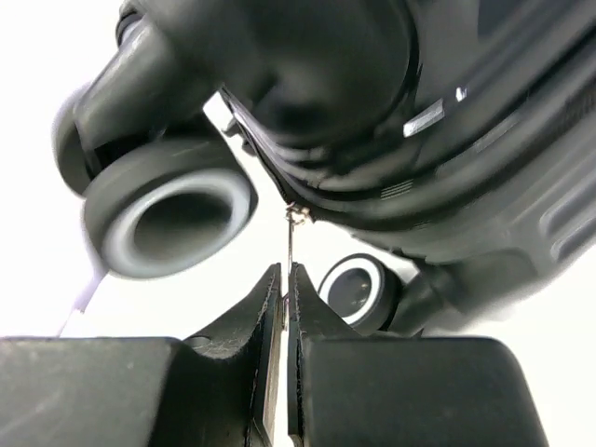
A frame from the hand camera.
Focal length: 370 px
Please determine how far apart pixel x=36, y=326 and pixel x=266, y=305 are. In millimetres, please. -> 702
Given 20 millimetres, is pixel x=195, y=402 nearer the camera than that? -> No
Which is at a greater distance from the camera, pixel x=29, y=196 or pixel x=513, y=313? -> pixel x=29, y=196
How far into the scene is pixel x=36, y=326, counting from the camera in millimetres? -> 629
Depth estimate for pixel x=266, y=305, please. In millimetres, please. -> 101
